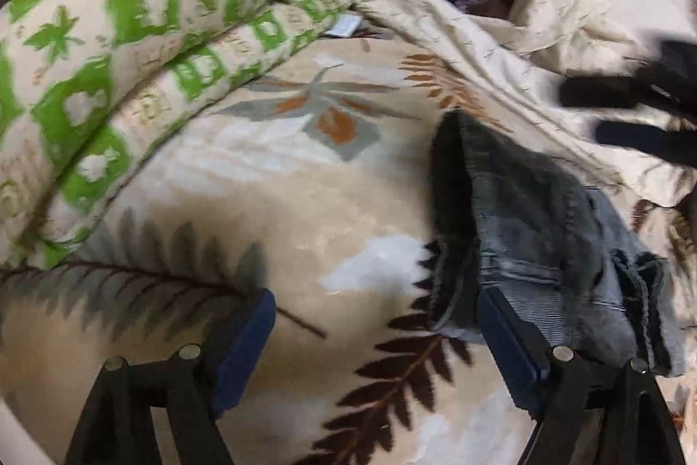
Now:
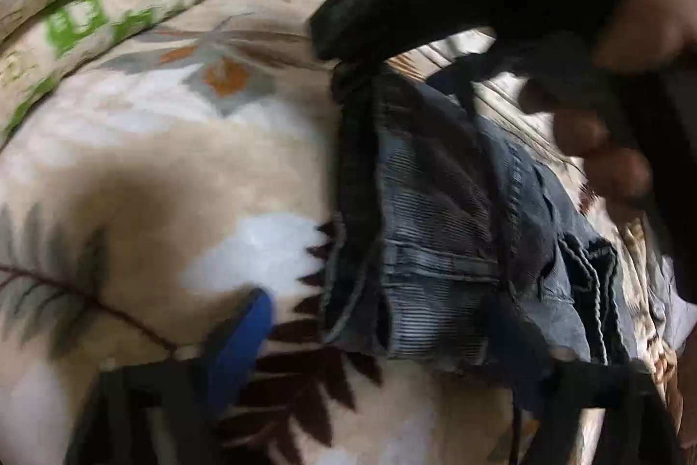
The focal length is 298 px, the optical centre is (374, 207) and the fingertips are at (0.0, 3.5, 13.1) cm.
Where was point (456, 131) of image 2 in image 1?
[525, 170]
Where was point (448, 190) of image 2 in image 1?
[521, 215]
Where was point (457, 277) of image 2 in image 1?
[530, 279]
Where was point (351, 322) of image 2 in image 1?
[454, 315]
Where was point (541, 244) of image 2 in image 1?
[592, 258]
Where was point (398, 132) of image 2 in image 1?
[483, 172]
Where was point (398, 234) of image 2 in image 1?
[489, 248]
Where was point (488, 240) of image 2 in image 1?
[551, 253]
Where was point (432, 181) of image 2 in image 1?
[510, 208]
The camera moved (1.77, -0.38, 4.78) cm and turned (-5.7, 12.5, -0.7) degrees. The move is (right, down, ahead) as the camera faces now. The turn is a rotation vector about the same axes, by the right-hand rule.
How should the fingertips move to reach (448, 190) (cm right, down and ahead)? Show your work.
Same point in image 1: (521, 215)
Lens distortion: small
Without the rotation = (521, 215) rotated by (5.7, -12.5, 0.7) degrees = (447, 187)
Disparity in y = 187 − 190 = -3 px, too small to triangulate
Depth by eye ≈ 13.5 cm
Right of the camera = (x − centre x) × depth ÷ focal length = (448 − 374) × 13.5 ÷ 298 = 3.4 cm
Down from the camera = (y − centre y) × depth ÷ focal length = (190 − 207) × 13.5 ÷ 298 = -0.8 cm
From the fingertips = (right, down, depth) − fingertips = (3.4, -0.8, 13.5) − (0.0, 3.5, 13.1) = (3.4, -4.3, 0.4) cm
Is that point where the fingertips would close? no
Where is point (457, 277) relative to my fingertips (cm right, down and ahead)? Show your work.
Same point in image 1: (530, 279)
Lens distortion: too large to triangulate
Depth by eye ≈ 11.7 cm
Right of the camera ≈ 3.4 cm
Down from the camera ≈ 2.9 cm
From the fingertips = (right, down, depth) − fingertips = (3.4, 2.9, 11.7) − (0.0, 3.5, 13.1) = (3.4, -0.6, -1.4) cm
Is that point where the fingertips would close? maybe
